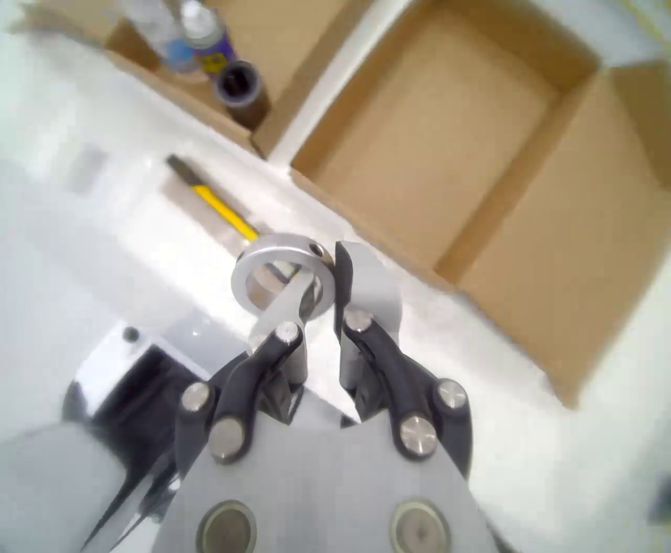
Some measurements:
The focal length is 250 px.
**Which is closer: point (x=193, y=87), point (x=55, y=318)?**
Point (x=193, y=87)

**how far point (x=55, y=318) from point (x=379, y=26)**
143.4 cm

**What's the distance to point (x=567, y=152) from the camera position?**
24.5 cm

